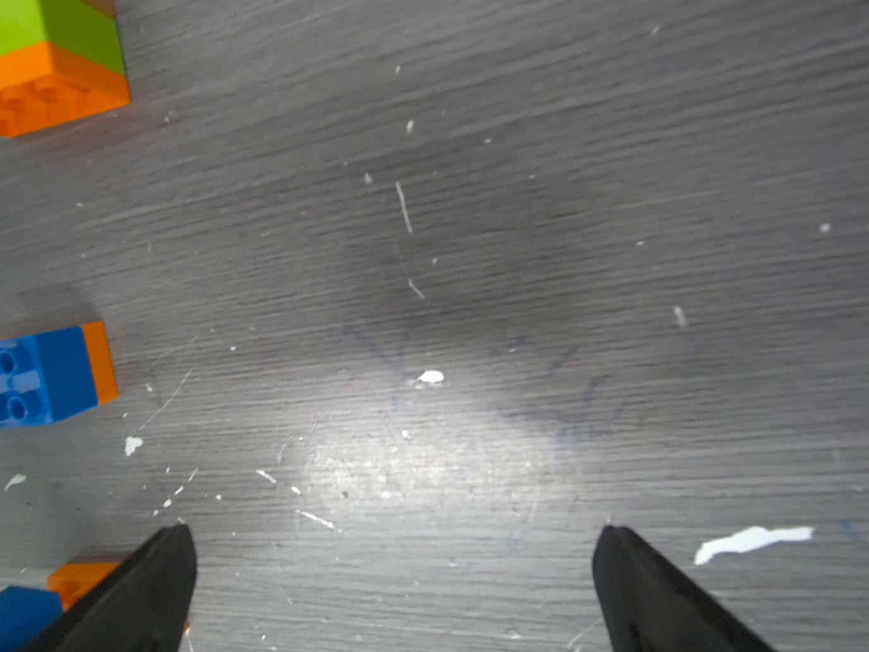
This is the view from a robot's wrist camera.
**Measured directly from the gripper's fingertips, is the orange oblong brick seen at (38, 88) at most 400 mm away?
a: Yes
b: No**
a

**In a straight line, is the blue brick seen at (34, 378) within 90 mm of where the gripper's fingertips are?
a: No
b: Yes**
a

